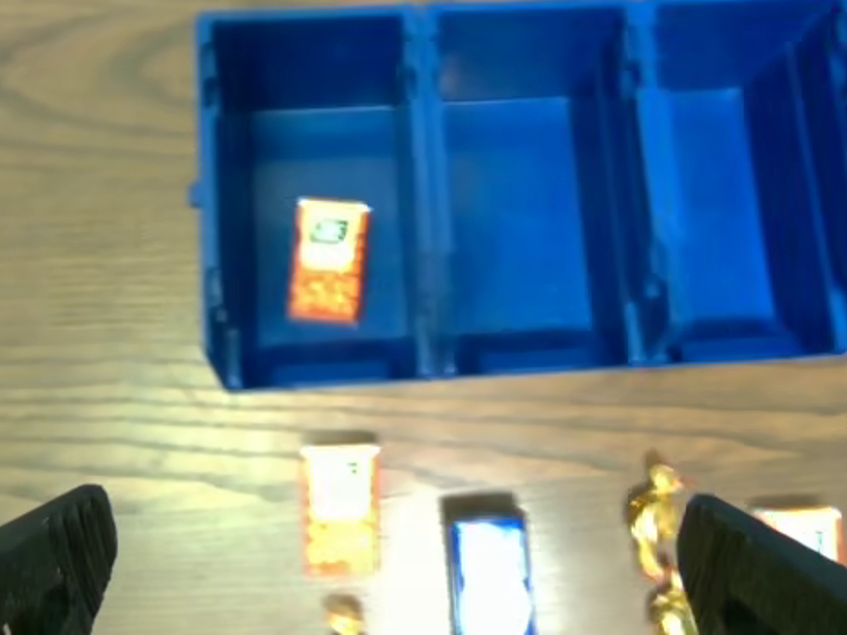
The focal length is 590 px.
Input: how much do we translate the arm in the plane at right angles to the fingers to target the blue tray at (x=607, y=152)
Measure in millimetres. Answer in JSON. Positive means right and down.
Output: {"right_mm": 95, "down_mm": -15}
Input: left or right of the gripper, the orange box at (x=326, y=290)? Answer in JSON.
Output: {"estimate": "left"}
